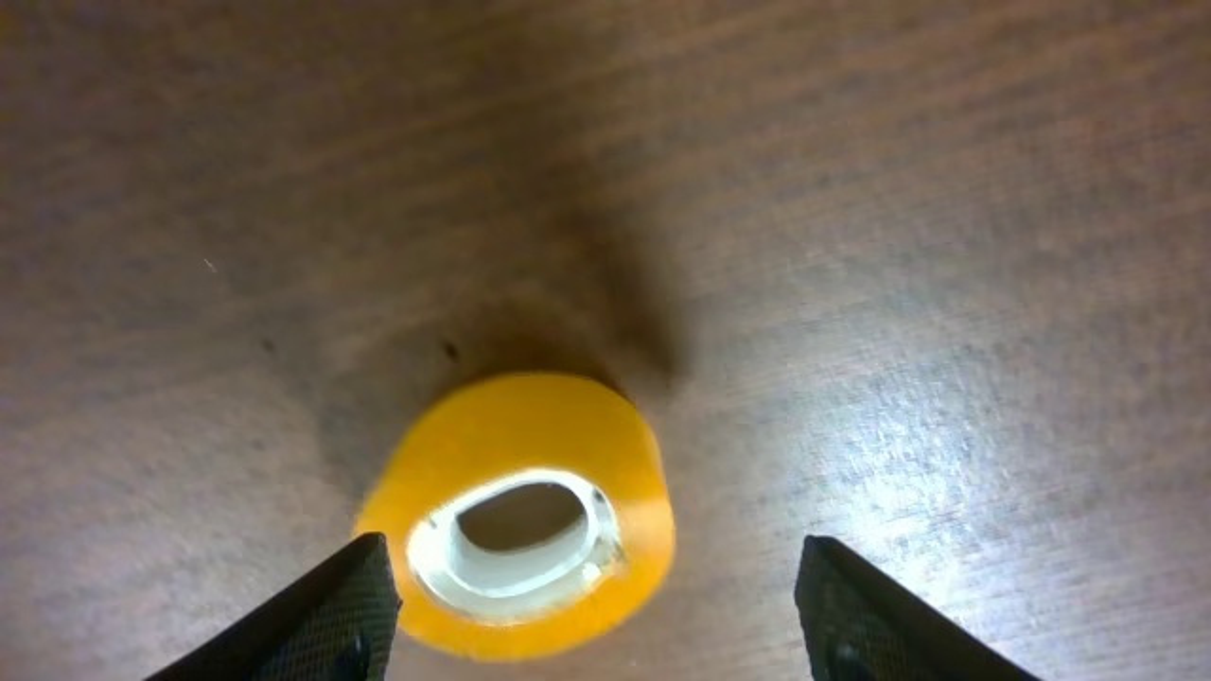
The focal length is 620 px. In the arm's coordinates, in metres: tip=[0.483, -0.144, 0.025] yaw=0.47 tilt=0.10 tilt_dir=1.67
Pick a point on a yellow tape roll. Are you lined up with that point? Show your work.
Yellow tape roll: pixel (526, 428)
Where the gripper would land: (596, 515)
Error right in the image ≈ -0.012 m
Error up in the image ≈ 0.015 m
Image right, in the arm's axes = (cos(yaw), sin(yaw)) = (cos(0.47), sin(0.47)) = (0.892, 0.453)
Image up, in the arm's axes = (-sin(yaw), cos(yaw)) = (-0.453, 0.892)
Move = error right × image right + error up × image up = -0.012 × (0.892, 0.453) + 0.015 × (-0.453, 0.892) = (-0.017, 0.008) m
Goal = tip + move = (0.483, -0.144) + (-0.017, 0.008) = (0.466, -0.136) m
Distance to move = √((-0.017)² + 0.008²) = 0.019 m
Lined up (within 0.02 m)? 0.019 < 0.02, so yes
